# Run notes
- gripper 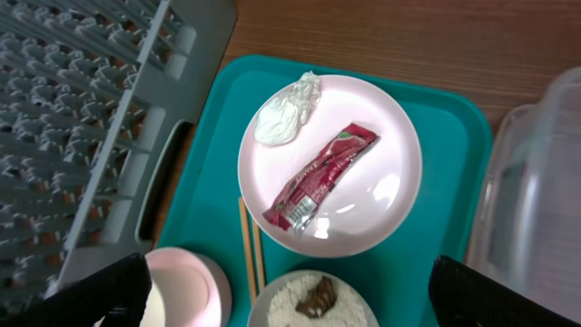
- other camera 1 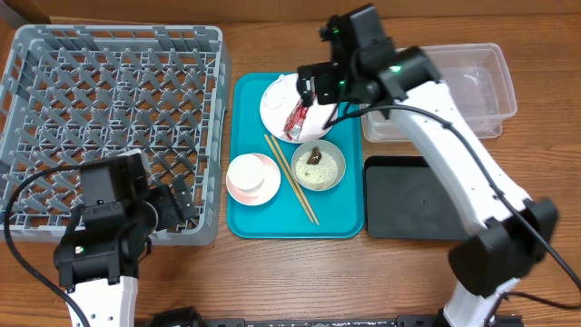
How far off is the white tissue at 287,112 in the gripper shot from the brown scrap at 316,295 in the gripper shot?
0.177 m
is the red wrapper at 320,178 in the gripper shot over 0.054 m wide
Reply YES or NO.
NO
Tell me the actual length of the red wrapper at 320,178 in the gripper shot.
0.131 m
